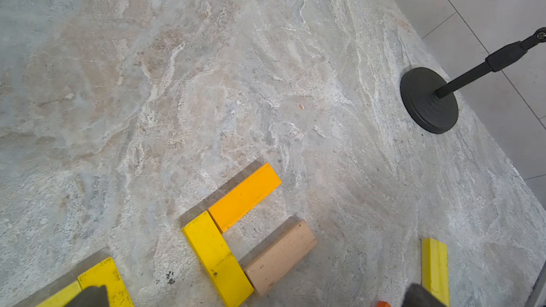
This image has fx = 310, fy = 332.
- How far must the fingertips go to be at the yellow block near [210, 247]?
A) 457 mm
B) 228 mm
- B
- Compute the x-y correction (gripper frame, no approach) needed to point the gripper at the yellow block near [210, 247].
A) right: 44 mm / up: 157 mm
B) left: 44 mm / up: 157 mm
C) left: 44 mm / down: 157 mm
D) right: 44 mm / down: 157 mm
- C
